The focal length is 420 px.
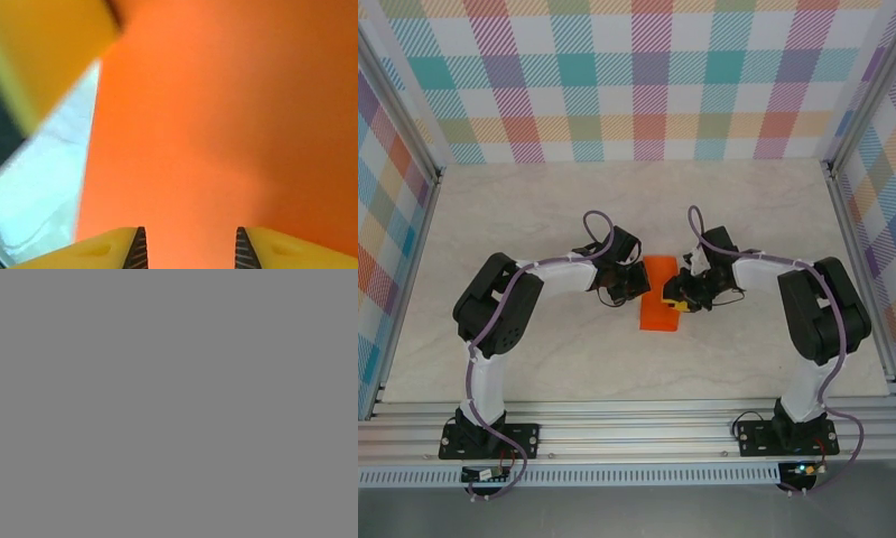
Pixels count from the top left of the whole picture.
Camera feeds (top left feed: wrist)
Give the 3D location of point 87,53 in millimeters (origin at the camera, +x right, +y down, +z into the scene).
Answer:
(-23, -21, 106)

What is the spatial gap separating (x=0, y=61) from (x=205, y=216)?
0.238 ft

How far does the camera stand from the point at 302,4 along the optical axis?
7.4 cm

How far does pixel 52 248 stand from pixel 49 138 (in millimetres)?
121

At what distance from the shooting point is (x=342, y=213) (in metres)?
0.091

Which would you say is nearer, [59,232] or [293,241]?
[293,241]

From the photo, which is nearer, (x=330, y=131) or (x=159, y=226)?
(x=330, y=131)

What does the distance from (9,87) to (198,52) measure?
0.143 feet

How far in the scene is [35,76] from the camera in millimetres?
95

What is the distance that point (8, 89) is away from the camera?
0.301ft

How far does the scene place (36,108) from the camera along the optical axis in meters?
0.095

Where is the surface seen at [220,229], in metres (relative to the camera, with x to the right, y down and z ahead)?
(0.012, 0.028, 0.127)

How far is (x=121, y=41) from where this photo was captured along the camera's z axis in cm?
12.0

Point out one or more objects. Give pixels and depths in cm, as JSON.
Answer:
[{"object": "orange paper", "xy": [276, 44], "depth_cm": 8.3}]

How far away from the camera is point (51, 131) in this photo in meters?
0.194

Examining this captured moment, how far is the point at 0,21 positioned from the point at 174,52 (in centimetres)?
4.2

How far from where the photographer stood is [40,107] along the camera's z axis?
0.096 metres

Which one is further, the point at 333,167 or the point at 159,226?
the point at 159,226
